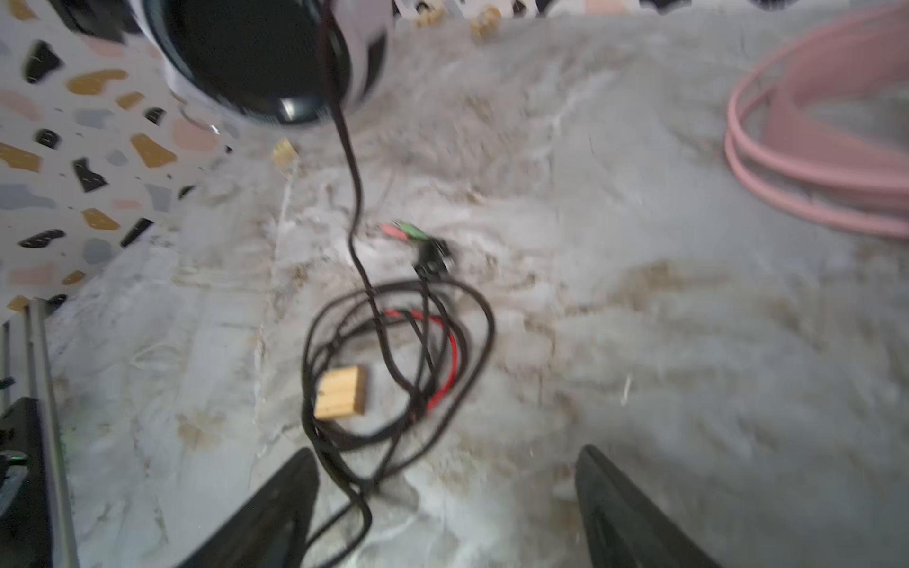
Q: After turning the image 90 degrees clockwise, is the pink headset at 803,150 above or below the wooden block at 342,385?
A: below
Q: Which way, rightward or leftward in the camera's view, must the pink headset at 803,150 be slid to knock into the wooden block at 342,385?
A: leftward
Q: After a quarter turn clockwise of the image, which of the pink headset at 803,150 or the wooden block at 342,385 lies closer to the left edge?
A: the wooden block
